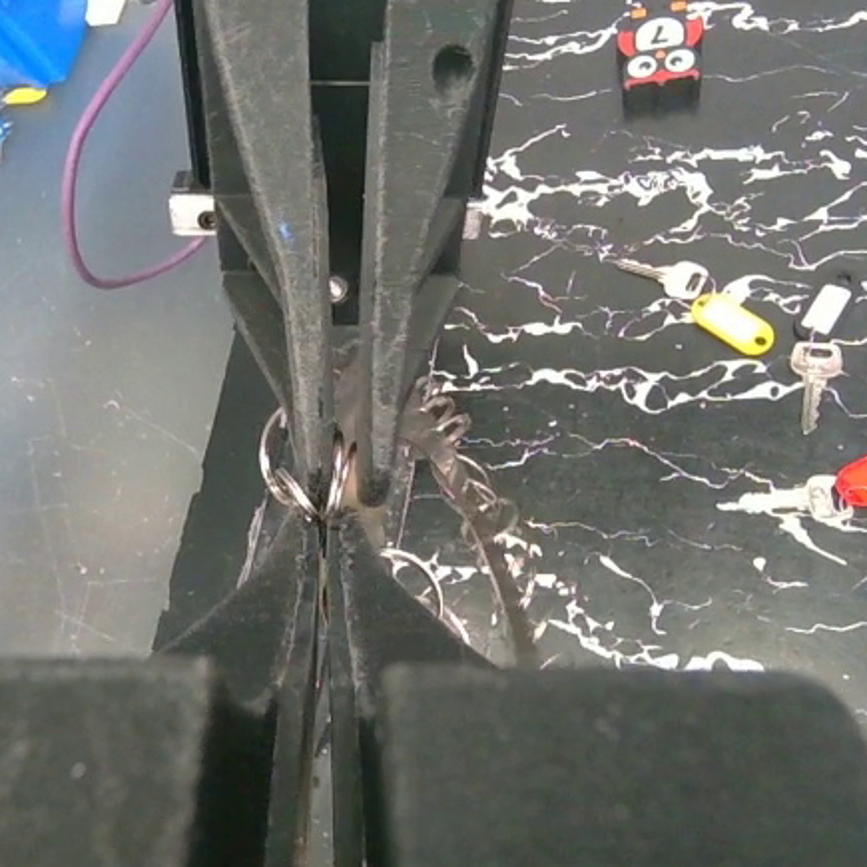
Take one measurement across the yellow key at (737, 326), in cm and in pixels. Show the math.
Real size ≈ 4.8 cm
Edges: (698, 299), (769, 347)
Apparent size = sqrt((769 - 698)^2 + (347 - 299)^2) = 86 px
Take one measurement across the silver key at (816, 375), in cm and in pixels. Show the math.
Real size ≈ 4.7 cm
Edges: (816, 343), (816, 425)
Apparent size = 425 - 343 = 82 px
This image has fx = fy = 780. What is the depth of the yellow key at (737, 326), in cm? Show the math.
Distance = focal length * real size / apparent size = 780 * 4.8 / 86 = 43.5 cm
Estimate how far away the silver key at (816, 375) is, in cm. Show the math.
Distance = focal length * real size / apparent size = 780 * 4.7 / 82 = 44.7 cm
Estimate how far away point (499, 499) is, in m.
0.47
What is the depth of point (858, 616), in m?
0.38
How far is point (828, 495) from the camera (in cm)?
40.6
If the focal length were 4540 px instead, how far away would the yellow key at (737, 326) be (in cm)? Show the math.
Distance = focal length * real size / apparent size = 4540 * 4.8 / 86 = 253.4 cm
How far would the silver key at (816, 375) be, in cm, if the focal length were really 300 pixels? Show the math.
Distance = focal length * real size / apparent size = 300 * 4.7 / 82 = 17.2 cm
